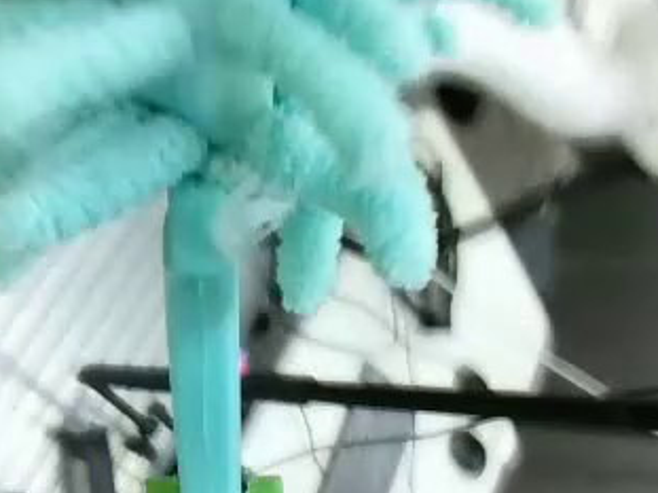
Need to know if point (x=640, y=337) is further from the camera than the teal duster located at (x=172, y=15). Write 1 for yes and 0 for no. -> 1
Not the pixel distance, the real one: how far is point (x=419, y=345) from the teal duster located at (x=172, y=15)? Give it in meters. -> About 1.050 m apart.
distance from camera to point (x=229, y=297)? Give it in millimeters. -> Its depth is about 105 mm.
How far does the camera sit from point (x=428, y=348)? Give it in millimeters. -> It's 1137 mm away.
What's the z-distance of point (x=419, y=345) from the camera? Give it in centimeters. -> Roughly 111.7 cm.
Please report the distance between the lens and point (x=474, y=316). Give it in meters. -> 1.247 m, roughly.
